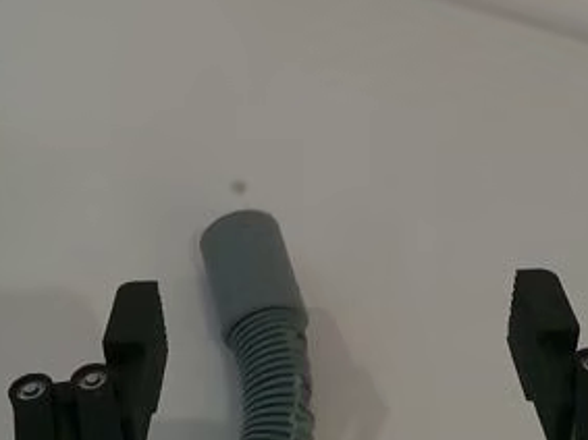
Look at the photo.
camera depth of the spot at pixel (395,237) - 11.6in
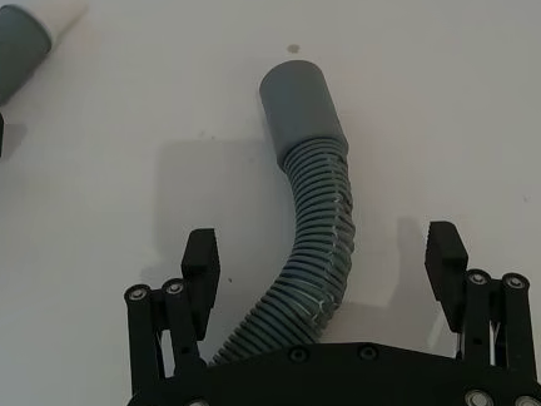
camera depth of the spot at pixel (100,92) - 8.2in
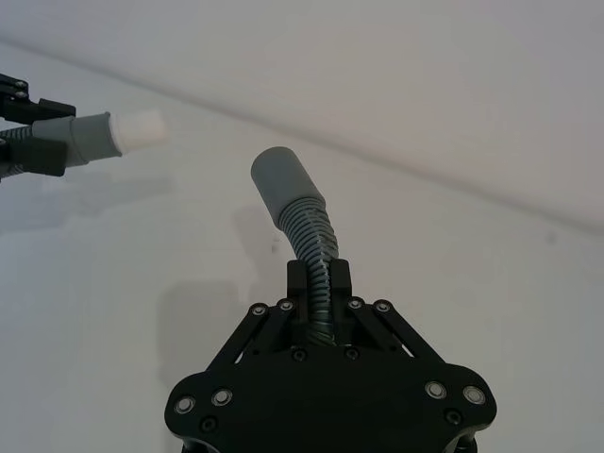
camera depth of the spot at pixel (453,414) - 3.7in
